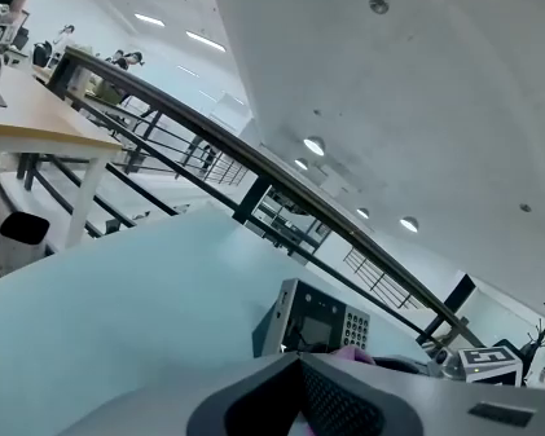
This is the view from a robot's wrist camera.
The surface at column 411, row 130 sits 9.1 feet from the camera.
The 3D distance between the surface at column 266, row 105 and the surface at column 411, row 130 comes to 9.7 feet.
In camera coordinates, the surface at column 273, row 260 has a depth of 2.0 feet.
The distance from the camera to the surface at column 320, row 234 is 25.7 feet.
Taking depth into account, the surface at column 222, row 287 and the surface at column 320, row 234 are 25.6 feet apart.
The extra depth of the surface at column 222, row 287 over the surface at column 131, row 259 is 0.3 feet.
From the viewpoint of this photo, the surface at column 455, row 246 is 11.4 feet away.
